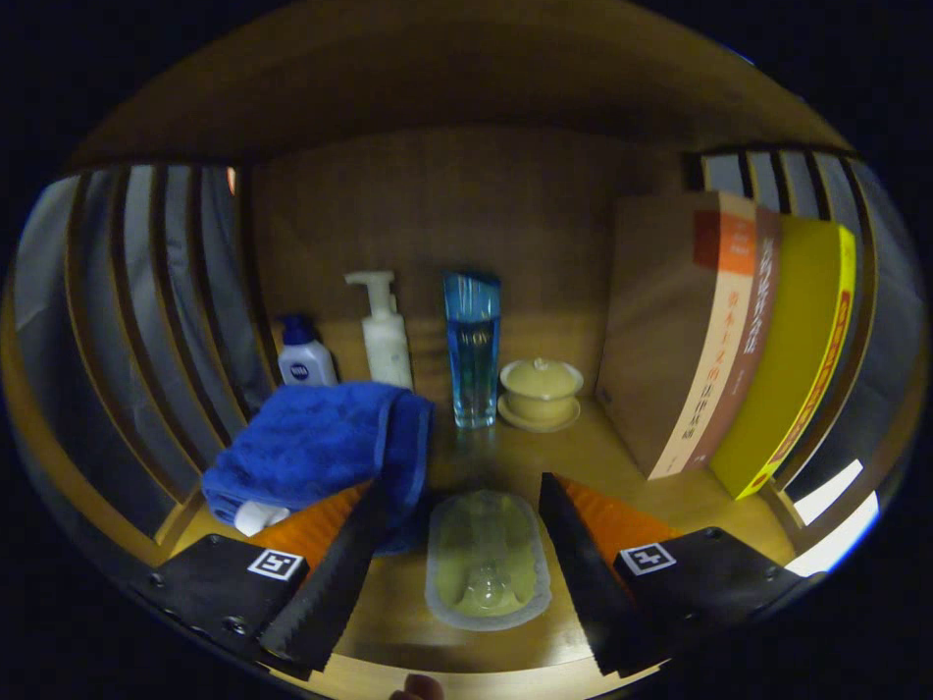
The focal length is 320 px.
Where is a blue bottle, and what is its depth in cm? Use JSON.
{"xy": [472, 349], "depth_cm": 31.0}
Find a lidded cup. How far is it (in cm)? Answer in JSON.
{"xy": [542, 391], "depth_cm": 30.7}
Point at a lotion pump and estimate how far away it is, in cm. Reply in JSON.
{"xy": [383, 332], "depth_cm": 33.5}
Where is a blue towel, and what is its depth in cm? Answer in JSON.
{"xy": [321, 445], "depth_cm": 22.0}
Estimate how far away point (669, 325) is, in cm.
22.0
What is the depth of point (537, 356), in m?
0.386
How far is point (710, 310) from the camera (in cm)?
16.4
